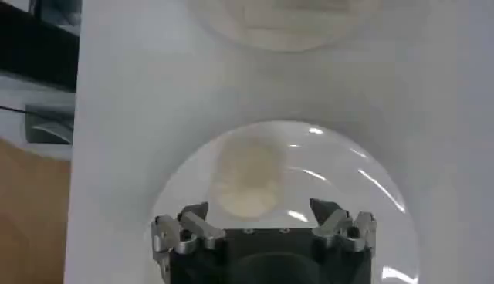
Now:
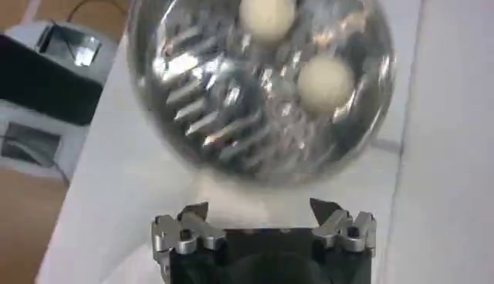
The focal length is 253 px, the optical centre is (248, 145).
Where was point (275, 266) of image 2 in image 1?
on the gripper
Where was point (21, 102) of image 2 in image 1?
[22, 71]
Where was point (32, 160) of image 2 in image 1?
[58, 141]
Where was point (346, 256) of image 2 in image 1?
on the gripper
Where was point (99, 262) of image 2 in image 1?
[137, 199]
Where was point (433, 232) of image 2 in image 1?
out of view
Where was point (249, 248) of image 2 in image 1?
on the gripper
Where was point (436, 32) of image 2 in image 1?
out of view
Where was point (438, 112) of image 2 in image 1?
out of view
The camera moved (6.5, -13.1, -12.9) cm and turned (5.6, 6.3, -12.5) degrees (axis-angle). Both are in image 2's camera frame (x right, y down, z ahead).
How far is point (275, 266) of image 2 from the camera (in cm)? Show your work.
Match in image 1: it moves with the camera, so can't triangulate
Estimated depth ~ 10.6 cm
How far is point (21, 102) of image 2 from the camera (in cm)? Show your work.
Match in image 1: (22, 71)
Lens distortion: small
With the camera's turn undone = (22, 71) rotated by (-5.6, -6.3, 12.5) degrees = (-3, 37)
Shift in y = 37 - 102 = -65 px
Pixels from centre = 37 - 145 = -108 px
Depth = (focal length * move down - pixels from centre * move ahead) / shift = (253 * (-13.1) - (-108) * (-12.9)) / (-65) = (-3314.3 - 1393.2) / (-65) = -4707.5 / (-65) = 72.4 cm
